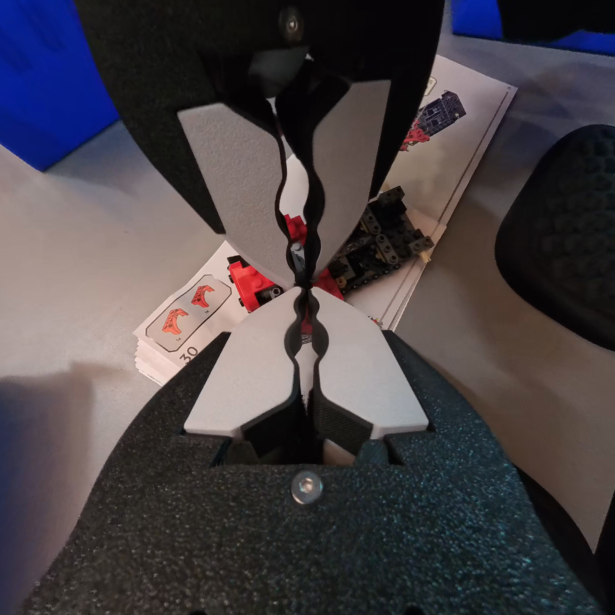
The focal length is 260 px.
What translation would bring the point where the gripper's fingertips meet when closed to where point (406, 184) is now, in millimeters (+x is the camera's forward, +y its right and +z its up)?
(61, 79, 89)

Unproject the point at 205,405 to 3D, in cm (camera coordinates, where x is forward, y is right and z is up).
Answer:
(7.0, -2.8, -2.7)

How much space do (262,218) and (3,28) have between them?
7.54 inches

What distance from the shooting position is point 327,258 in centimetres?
12.9

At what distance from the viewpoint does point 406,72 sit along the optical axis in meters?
0.08

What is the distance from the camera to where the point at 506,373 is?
163 mm

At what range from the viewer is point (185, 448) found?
0.198 feet

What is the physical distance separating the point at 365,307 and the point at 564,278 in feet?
0.42

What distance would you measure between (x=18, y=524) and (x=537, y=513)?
0.26 metres

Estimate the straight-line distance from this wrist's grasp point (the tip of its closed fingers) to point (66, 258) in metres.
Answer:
0.17

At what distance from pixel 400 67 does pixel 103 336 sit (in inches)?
7.79

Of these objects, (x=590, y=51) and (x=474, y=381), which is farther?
(x=590, y=51)

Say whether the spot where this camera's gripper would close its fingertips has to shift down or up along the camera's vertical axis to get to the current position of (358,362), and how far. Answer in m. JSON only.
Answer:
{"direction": "down", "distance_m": 0.026}

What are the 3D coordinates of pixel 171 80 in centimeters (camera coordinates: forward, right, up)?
(6.4, -3.4, 5.6)

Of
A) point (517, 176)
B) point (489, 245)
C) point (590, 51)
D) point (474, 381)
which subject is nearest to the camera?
point (474, 381)

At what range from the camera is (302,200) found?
0.644 ft

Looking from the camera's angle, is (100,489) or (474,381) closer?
(100,489)

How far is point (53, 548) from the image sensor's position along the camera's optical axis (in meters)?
0.13

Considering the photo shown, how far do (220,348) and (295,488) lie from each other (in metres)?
0.05

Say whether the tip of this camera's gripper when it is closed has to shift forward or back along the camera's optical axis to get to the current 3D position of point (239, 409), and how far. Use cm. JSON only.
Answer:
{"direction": "back", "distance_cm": 7.5}

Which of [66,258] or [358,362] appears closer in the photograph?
[358,362]

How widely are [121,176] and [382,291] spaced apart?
215 millimetres

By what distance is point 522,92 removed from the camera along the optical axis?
0.801 ft

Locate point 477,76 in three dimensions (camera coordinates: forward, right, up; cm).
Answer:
(24.7, 16.3, 22.2)

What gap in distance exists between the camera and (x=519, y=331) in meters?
0.17

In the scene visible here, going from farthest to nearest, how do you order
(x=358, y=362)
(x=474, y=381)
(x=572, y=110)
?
1. (x=572, y=110)
2. (x=474, y=381)
3. (x=358, y=362)

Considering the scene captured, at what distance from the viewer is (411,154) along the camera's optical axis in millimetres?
215
